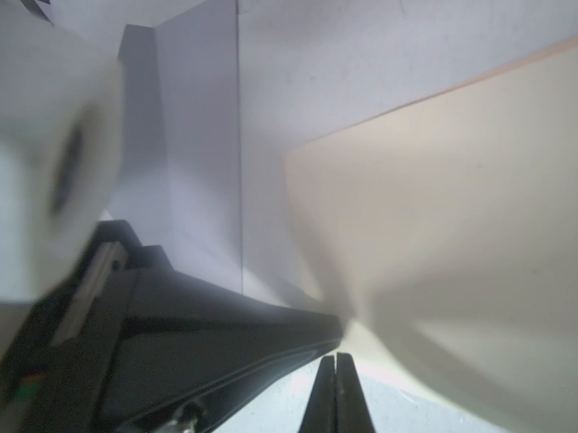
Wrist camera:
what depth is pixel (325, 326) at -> approx. 109 millimeters
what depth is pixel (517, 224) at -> approx. 64 millimeters
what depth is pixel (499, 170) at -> approx. 64 millimeters
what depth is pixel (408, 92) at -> approx. 77 millimeters
